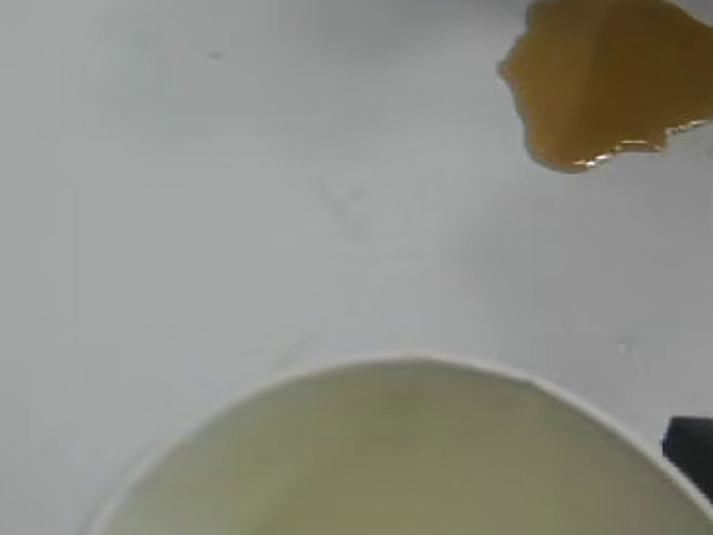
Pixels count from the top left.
distance from camera to the surface at column 221, row 263 (cm): 20.7
the surface at column 391, row 257 depth (cm): 21.1
the surface at column 221, row 263 ↔ the surface at column 391, row 257 distance (cm): 3.6
depth of the surface at column 344, row 141 (cm): 22.6
